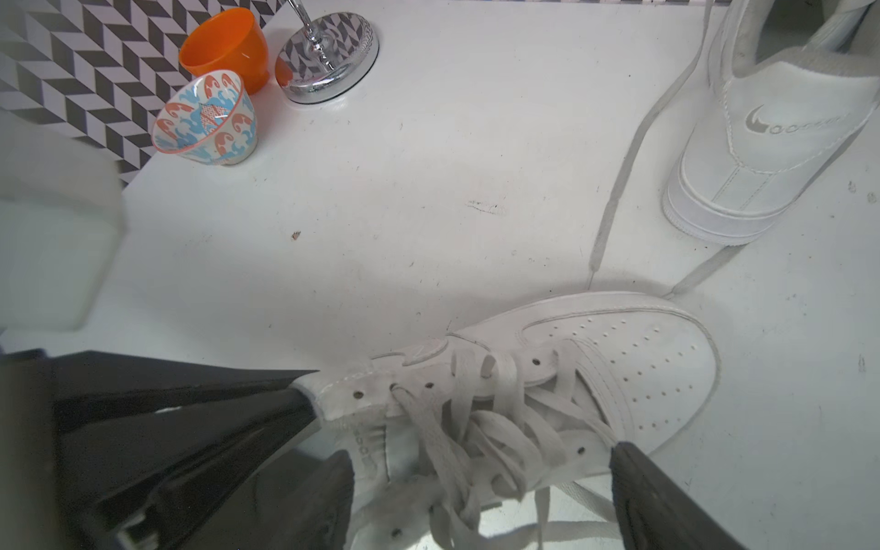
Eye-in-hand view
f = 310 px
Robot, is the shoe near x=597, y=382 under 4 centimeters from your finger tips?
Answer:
no
